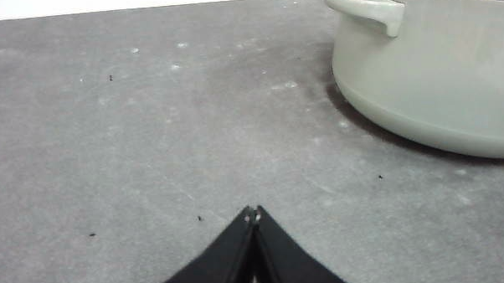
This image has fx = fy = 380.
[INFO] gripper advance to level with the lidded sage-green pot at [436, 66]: 0.160 m
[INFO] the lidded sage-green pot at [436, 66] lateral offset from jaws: right 0.131 m
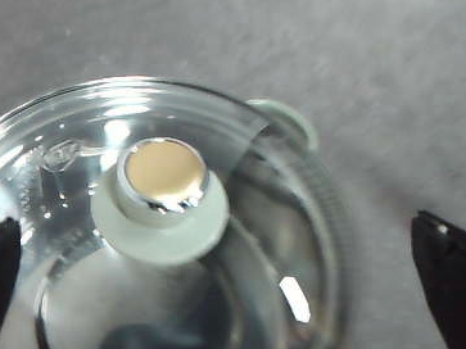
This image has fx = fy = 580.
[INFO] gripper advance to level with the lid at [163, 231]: 0.139 m
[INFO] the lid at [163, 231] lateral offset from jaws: left 0.027 m
